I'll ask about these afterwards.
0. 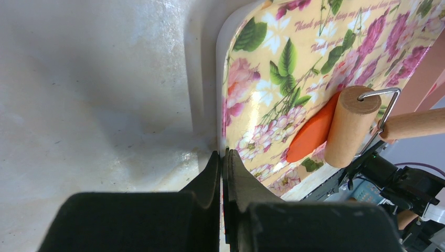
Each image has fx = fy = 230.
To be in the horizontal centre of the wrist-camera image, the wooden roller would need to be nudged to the left.
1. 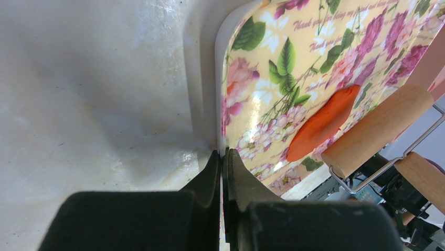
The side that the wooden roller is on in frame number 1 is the right.
